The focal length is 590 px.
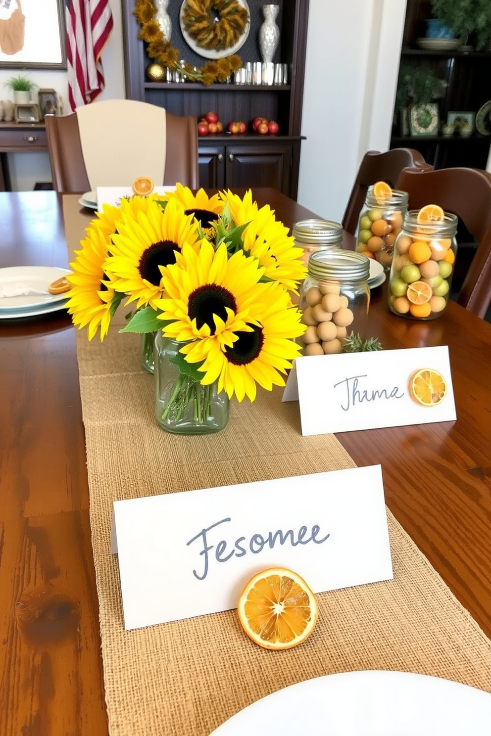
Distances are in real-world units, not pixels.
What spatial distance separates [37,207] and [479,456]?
1.43 m

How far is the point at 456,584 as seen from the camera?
469 millimetres

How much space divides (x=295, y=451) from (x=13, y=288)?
1.97 ft

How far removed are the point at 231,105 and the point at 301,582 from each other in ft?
11.1

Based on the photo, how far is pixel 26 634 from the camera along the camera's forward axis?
0.42 meters

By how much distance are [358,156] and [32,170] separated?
192cm

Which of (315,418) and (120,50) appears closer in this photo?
(315,418)

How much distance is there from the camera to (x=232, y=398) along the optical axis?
712mm

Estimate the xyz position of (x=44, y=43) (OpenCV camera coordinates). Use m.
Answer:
(-1.04, -1.68, 3.07)

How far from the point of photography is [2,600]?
44cm

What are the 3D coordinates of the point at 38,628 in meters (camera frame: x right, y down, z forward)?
(-0.15, 0.19, 0.42)

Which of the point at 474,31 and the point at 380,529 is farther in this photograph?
the point at 474,31

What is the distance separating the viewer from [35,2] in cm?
298

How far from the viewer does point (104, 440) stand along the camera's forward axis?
0.62 metres

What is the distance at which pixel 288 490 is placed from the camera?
1.51 ft

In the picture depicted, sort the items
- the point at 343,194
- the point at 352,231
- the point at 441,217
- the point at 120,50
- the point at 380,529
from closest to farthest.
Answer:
1. the point at 380,529
2. the point at 441,217
3. the point at 352,231
4. the point at 120,50
5. the point at 343,194

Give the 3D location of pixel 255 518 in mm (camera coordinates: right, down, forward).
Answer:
(8, 114, 450)

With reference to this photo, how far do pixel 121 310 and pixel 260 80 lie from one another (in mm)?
2648

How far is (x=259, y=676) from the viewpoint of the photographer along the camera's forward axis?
39 cm

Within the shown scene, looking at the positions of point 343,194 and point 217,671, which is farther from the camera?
point 343,194

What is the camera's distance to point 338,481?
18.5 inches

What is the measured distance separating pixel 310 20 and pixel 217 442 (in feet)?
11.0

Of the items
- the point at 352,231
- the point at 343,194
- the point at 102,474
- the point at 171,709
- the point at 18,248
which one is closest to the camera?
the point at 171,709
